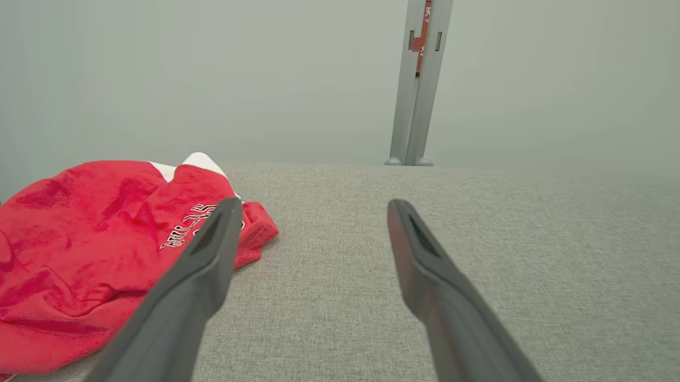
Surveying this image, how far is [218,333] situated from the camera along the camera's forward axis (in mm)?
227

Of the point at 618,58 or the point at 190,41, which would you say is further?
the point at 618,58

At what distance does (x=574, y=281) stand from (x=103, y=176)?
1.419ft

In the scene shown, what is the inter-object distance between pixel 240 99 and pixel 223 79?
0.05 meters

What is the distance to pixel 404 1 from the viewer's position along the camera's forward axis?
64.9 centimetres

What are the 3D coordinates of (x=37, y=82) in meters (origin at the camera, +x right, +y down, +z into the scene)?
(-0.635, -0.230, 0.667)

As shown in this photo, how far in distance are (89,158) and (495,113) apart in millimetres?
904

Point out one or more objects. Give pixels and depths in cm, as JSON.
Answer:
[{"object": "garment", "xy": [58, 268], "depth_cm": 22.5}]

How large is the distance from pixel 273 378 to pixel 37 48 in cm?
81.9

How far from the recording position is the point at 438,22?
0.67 metres

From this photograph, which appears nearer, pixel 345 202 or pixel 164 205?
pixel 164 205

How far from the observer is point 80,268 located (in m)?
0.23

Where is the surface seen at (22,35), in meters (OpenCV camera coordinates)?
(-0.632, -0.313, 0.621)

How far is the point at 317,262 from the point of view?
0.29 meters

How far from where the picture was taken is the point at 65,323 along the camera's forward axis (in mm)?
195

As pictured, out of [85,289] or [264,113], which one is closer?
[85,289]

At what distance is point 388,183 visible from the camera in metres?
0.42

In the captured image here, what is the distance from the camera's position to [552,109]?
2.505 ft
